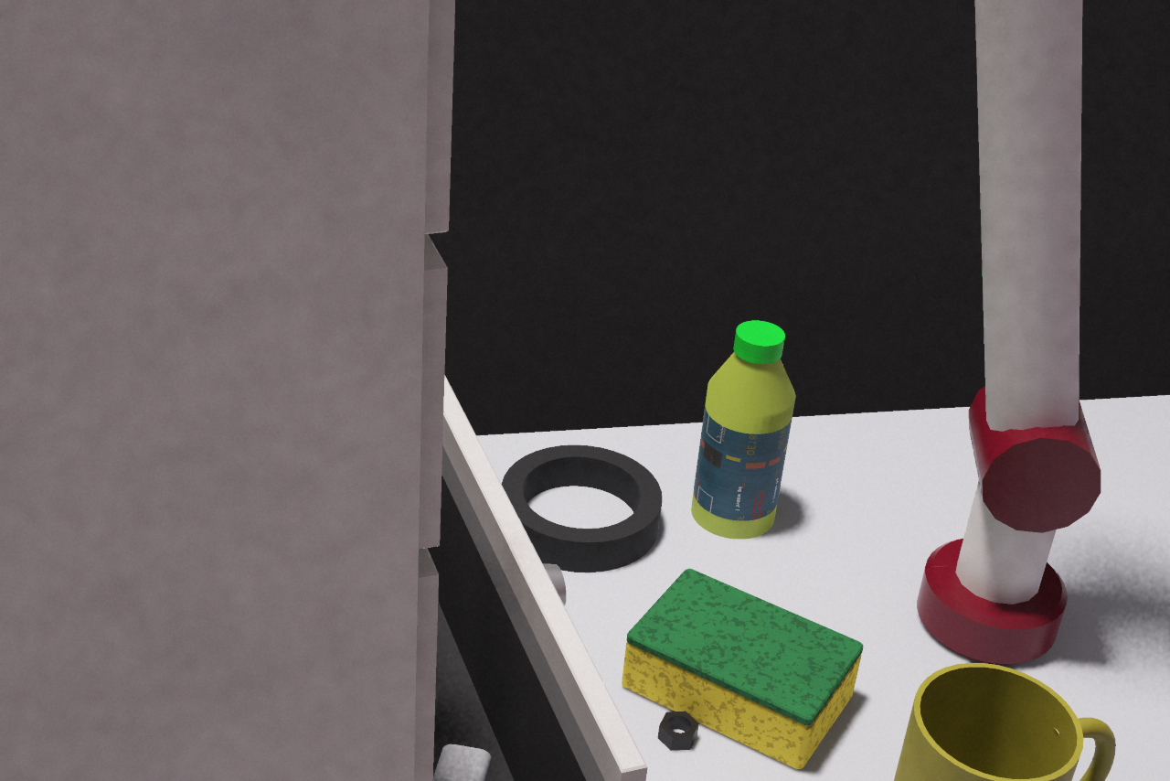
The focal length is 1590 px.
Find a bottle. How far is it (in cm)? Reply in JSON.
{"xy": [744, 436], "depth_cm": 98.1}
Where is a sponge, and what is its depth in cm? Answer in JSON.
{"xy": [742, 667], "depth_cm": 86.6}
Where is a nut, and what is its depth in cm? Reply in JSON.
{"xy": [679, 723], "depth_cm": 87.6}
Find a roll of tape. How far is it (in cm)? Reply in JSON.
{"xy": [596, 475], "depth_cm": 105.3}
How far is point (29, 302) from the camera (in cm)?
45.6
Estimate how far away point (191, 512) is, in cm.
51.5
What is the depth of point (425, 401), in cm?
53.9
